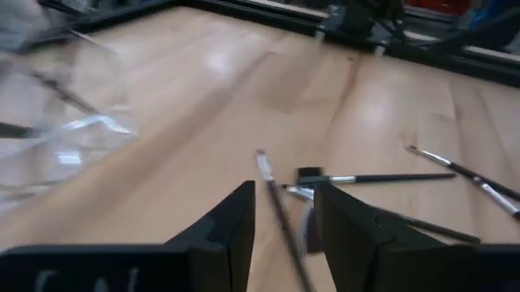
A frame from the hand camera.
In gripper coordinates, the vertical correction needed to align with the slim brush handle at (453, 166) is 47 mm down.
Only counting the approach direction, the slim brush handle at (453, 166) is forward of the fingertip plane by 134 mm.
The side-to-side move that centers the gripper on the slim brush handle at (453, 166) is 174 mm to the right.
